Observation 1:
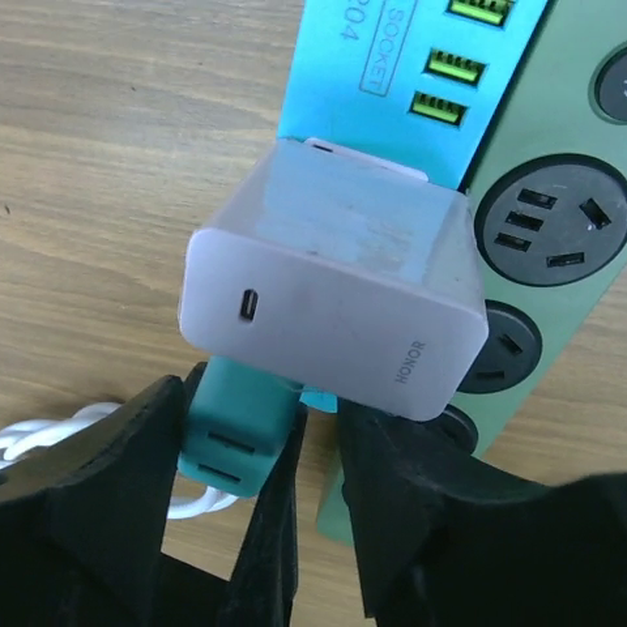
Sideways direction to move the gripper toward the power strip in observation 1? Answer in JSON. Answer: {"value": "right"}
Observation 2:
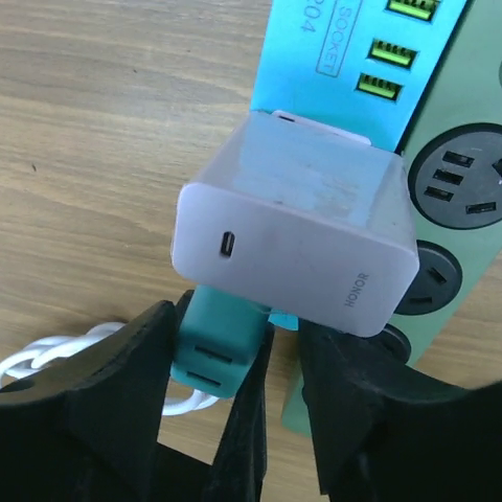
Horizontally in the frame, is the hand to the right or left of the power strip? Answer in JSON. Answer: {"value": "left"}
